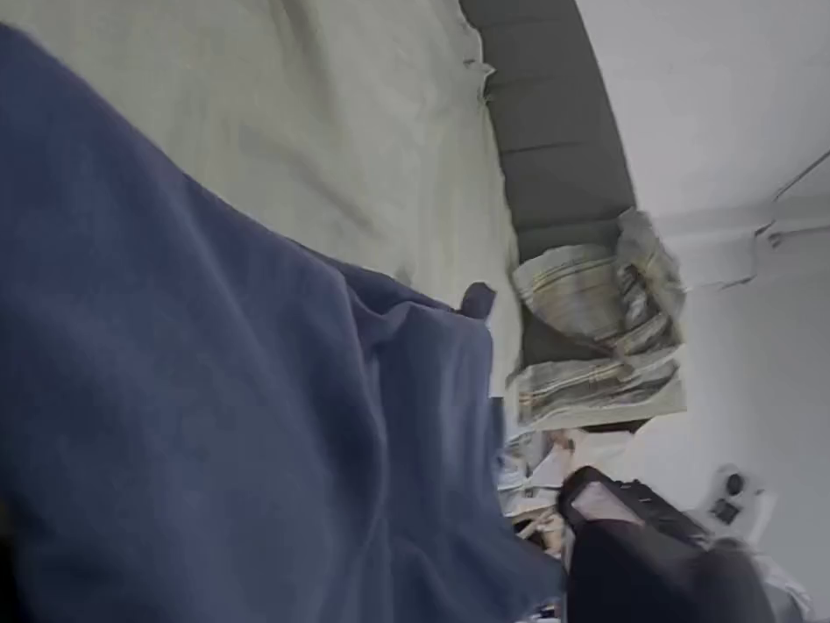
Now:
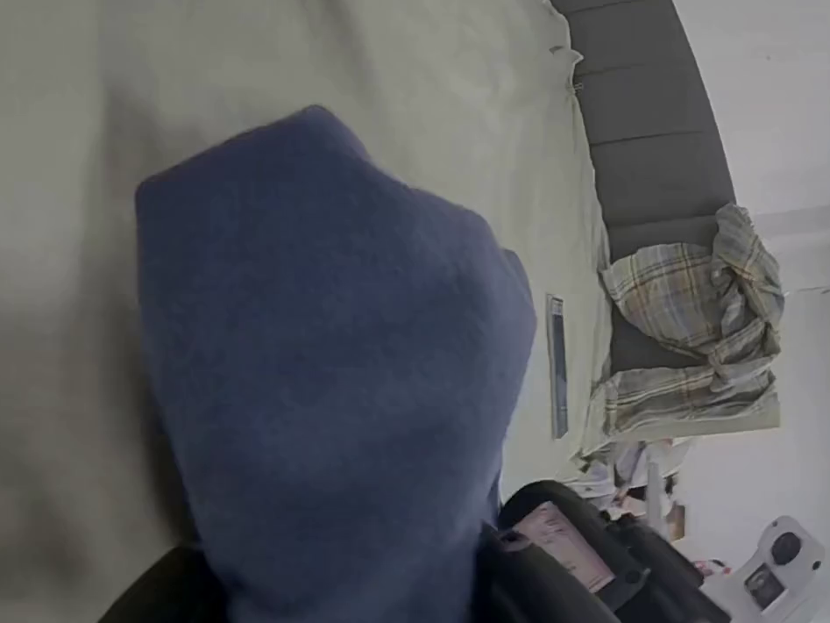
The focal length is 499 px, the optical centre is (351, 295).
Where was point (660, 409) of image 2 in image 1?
[571, 398]
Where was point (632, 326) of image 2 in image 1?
[541, 323]
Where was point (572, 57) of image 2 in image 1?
[484, 70]
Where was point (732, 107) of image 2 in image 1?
[634, 115]
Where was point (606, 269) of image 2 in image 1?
[516, 270]
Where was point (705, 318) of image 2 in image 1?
[610, 314]
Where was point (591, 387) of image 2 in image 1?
[505, 380]
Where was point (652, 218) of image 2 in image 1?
[557, 221]
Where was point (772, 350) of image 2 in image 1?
[675, 341]
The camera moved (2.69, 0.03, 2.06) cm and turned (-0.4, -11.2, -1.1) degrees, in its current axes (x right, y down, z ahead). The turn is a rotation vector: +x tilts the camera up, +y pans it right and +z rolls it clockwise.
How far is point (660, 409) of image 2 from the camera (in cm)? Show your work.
Match in image 1: (571, 398)
Lens distortion: too large to triangulate
Estimated depth ≈ 67.1 cm
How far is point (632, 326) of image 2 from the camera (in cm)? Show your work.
Match in image 1: (541, 323)
Lens distortion: too large to triangulate
Estimated depth ≈ 73.2 cm
